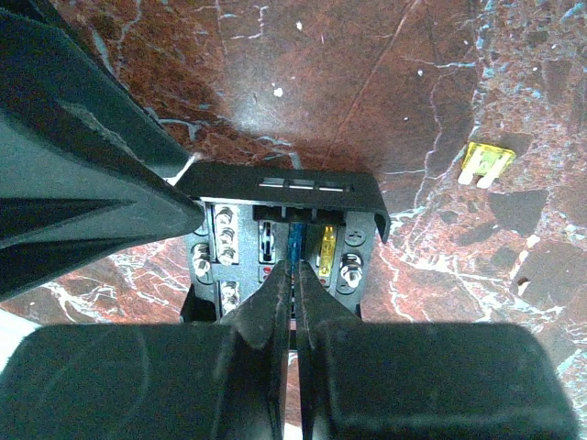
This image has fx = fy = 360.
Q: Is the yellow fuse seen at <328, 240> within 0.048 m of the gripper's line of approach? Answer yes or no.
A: Yes.
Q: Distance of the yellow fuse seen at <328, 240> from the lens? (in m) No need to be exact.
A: 0.14 m.
